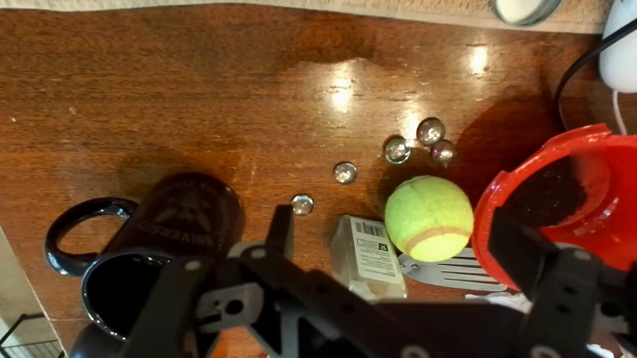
What distance separates pixel (44, 33) from the camera?
Answer:
23.4 cm
Let me check the distance from pixel (303, 148) to pixel (44, 33).
Answer:
18.4 cm
Which is closest to the camera between pixel (362, 309) and pixel (303, 148)?
Answer:
Pixel (362, 309)
Depth reading at pixel (339, 145)?
Answer:
27.7 cm
Is pixel (11, 260) farther from the camera than pixel (219, 220)?
Answer:
Yes
